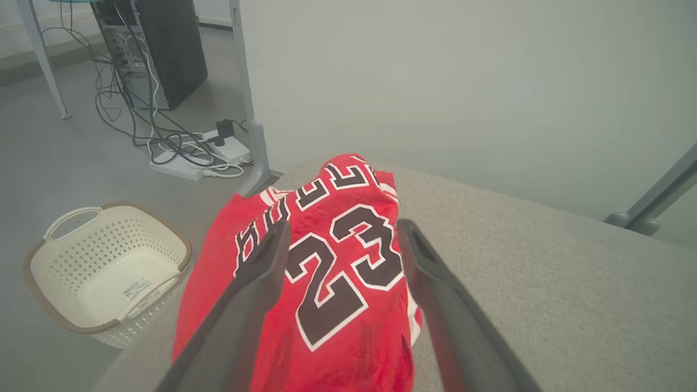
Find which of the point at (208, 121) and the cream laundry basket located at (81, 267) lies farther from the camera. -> the point at (208, 121)
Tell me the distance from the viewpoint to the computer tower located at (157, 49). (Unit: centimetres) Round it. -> 106 centimetres
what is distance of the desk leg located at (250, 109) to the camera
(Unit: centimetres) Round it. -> 72 centimetres
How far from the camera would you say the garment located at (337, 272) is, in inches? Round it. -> 7 inches
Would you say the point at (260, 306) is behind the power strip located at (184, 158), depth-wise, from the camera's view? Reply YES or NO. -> NO
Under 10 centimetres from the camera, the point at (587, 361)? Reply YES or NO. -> NO
